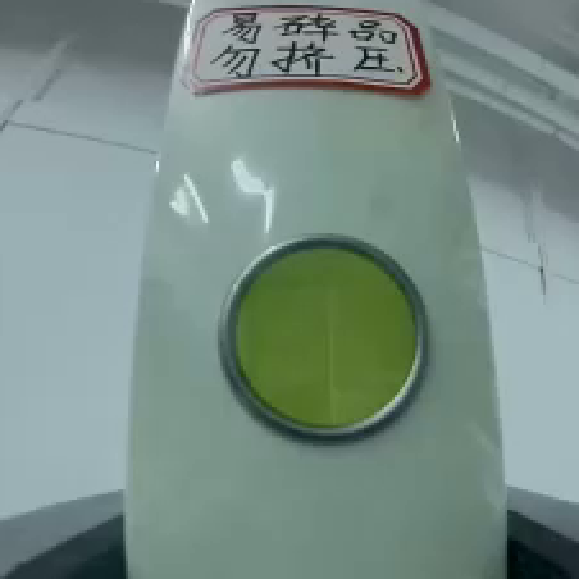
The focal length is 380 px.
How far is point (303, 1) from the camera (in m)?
0.106
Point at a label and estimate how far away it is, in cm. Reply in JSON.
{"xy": [303, 52], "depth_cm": 10.0}
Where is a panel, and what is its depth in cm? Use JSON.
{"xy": [316, 511], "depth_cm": 6.7}
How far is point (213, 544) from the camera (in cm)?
6.6
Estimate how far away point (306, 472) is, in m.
0.069
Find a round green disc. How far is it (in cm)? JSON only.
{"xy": [321, 336], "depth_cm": 7.6}
